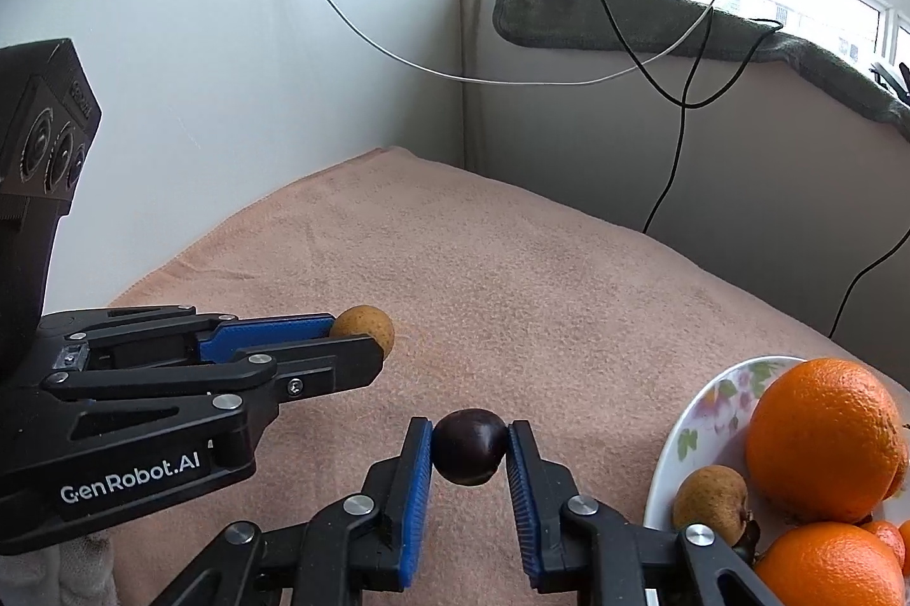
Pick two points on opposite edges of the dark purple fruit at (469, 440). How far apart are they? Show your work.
True size ≈ 2.4 cm
Endpoints: (466, 486), (472, 408)
Size in pixels = √((472 - 466)² + (486 - 408)²) = 78 px
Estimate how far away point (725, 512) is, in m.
0.089
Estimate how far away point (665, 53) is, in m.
0.235
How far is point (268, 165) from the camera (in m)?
0.288
